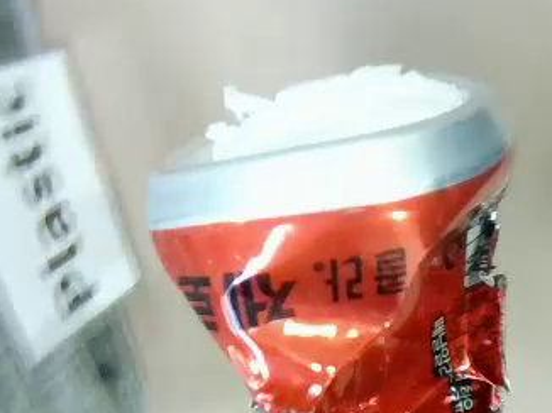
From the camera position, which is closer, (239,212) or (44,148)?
(239,212)

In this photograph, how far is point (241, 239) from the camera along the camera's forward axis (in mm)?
91

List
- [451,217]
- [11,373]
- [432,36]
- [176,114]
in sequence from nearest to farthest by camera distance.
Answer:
1. [451,217]
2. [11,373]
3. [432,36]
4. [176,114]

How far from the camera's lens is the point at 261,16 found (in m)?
0.236

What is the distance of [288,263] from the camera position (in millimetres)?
89

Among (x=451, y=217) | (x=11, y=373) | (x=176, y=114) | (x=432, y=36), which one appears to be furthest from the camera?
(x=176, y=114)

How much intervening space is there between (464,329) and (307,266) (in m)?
0.030

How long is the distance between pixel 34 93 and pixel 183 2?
6.9 centimetres

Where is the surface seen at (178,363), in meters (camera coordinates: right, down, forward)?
(-0.050, 0.076, 0.297)

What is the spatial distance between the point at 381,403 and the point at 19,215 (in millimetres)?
172

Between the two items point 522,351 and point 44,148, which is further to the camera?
point 522,351

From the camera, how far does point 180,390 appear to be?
11.90 inches

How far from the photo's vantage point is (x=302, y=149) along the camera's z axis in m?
0.087

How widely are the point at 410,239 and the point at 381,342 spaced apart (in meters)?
0.017

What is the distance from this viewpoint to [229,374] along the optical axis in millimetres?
294

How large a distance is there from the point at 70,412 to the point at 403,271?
0.191m

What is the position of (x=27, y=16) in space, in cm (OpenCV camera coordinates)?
(-10.7, -8.3, 24.4)

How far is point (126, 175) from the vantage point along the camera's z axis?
0.267 metres

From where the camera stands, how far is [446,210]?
3.41 inches

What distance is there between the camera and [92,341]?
25.6 cm

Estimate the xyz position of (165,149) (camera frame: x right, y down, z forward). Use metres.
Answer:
(-0.048, -0.025, 0.261)

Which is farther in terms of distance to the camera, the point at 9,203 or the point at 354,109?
the point at 9,203

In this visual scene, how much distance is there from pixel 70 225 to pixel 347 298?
18.0cm
